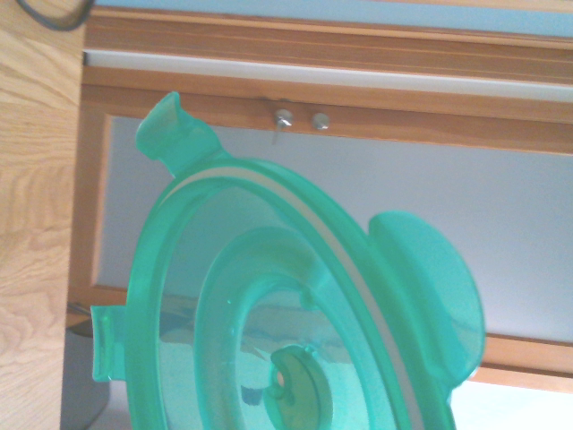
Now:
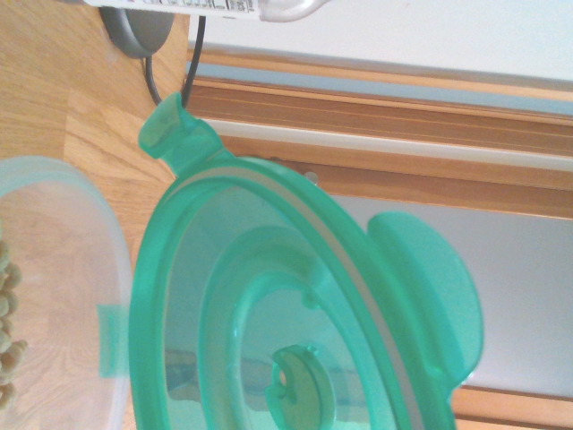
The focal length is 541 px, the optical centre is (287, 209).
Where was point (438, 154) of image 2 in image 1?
[456, 89]
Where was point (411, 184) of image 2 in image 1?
[427, 123]
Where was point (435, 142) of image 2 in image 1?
[449, 76]
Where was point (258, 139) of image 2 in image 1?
[260, 77]
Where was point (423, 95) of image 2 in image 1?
[434, 22]
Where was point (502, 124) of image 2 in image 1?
[527, 53]
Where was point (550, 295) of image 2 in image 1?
out of view
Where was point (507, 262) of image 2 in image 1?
[532, 206]
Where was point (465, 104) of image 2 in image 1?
[483, 31]
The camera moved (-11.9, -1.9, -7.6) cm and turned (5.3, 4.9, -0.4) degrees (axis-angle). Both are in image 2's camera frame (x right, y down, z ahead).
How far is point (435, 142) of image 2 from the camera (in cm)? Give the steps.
Same point in image 1: (449, 76)
Lens distortion: small
Without the rotation = (449, 76) rotated by (-5.3, -4.9, 0.4) degrees = (398, 131)
Shift in x = 398 - 435 = -37 px
Pixels from centre = 398 - 287 = 111 px
Depth = (focal length × move right - pixels from centre × move ahead) / shift = (541 × (-11.9) - 111 × (-7.6)) / (-37) = (-6437.9 - (-843.6)) / (-37) = -5594.3 / (-37) = 151.2 cm
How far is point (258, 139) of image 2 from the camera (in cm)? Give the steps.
Same point in image 1: (260, 77)
Lens distortion: small
Without the rotation = (260, 77) rotated by (-5.3, -4.9, 0.4) degrees = (215, 128)
Shift in x = 215 - 258 = -43 px
Pixels from centre = 215 - 287 = -72 px
Depth = (focal length × move right - pixels from centre × move ahead) / shift = (541 × (-11.9) - (-72) × (-7.6)) / (-43) = (-6437.9 - 547.2) / (-43) = -6985.1 / (-43) = 162.4 cm
